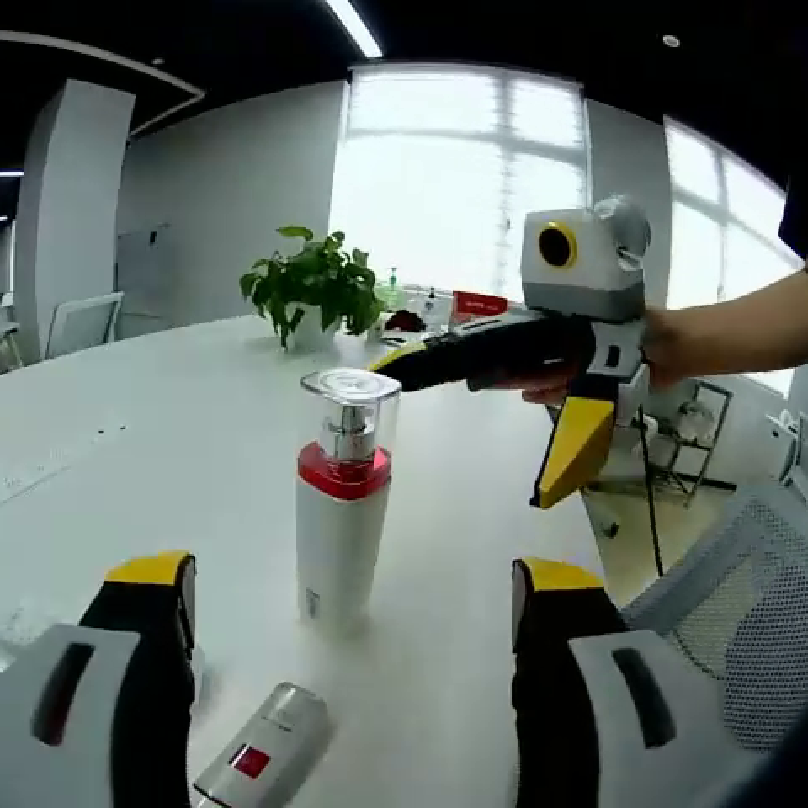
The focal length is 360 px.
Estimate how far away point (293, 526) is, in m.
0.305
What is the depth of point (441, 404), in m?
0.642
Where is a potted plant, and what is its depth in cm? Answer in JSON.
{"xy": [318, 287], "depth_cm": 82.1}
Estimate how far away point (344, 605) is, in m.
0.186
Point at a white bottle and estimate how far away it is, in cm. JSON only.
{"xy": [344, 470], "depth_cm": 15.7}
